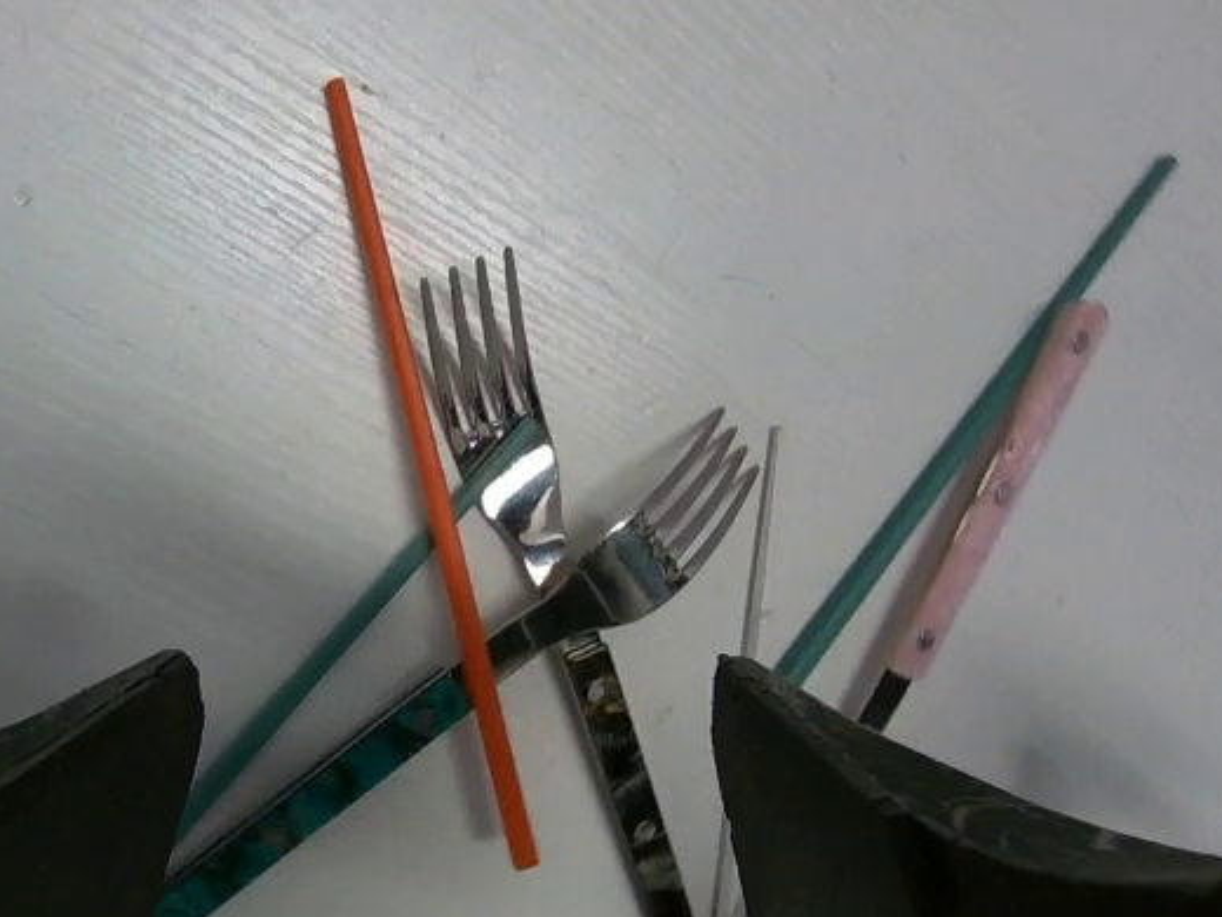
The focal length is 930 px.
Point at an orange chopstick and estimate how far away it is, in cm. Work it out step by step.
Position in the image: (431, 471)
Opposite edges: (336, 78), (526, 869)
Size in the image = √((526 − 336)² + (869 − 78)²) = 813 px
Real size ≈ 19.3 cm
Distance from the camera = focal length × real size ÷ size in the image = 930 × 19.3 ÷ 813 = 22.1 cm
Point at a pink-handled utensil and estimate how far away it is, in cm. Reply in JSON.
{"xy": [997, 506], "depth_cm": 25.5}
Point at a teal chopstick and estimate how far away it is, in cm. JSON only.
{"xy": [974, 422], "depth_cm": 25.8}
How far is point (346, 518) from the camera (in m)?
0.218
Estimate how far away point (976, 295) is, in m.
0.252
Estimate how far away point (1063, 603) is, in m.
0.288
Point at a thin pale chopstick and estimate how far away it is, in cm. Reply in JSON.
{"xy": [750, 612], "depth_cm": 25.6}
